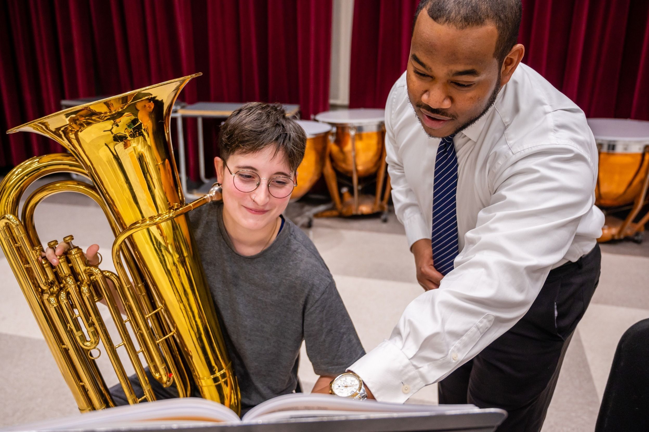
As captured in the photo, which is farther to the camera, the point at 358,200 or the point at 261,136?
the point at 358,200

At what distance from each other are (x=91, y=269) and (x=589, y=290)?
3.79 feet

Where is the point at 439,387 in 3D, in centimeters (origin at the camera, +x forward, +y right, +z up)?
(149, 36, -53)

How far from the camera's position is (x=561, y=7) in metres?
3.10

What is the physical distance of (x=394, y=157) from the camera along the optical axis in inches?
60.4

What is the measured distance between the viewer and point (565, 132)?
97cm

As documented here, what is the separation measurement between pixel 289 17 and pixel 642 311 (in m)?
2.94

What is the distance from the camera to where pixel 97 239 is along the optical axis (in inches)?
122

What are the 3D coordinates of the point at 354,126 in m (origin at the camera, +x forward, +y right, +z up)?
(3.14, 0.19, 0.59)

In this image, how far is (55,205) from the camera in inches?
145

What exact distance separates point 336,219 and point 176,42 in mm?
1924

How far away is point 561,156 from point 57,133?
0.94m

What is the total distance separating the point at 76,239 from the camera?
3.10 m

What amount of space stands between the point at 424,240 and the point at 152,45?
3230 millimetres

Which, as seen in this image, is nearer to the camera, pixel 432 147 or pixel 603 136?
pixel 432 147

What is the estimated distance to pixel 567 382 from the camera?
1.91m

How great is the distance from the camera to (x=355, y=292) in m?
2.52

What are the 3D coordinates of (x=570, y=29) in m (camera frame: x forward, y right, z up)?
(3.13, 1.61, 1.22)

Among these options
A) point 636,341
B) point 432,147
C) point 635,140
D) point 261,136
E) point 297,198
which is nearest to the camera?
point 636,341

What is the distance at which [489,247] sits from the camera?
89 centimetres

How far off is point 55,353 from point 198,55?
3304 mm

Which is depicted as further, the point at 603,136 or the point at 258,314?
the point at 603,136

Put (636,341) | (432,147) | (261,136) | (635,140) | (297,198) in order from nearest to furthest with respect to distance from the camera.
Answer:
1. (636,341)
2. (261,136)
3. (432,147)
4. (635,140)
5. (297,198)
